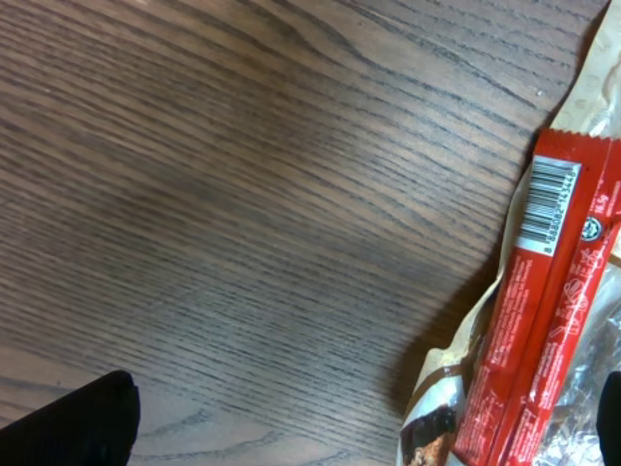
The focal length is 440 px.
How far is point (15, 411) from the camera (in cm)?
17.4
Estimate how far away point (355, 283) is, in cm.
16.8
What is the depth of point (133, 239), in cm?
15.8
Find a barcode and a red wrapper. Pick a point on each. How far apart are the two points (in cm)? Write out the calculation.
Barcode: pixel (556, 173), depth ≈ 14.8 cm
Red wrapper: pixel (514, 395), depth ≈ 15.2 cm
Offset across the image ≈ 7.9 cm
Depth offset = 15.2 - 14.8 = 0.4 cm
Straight-line distance = sqrt(offset across the image^2 + depth offset^2) = sqrt(7.9^2 + 0.4^2) = 7.9 cm
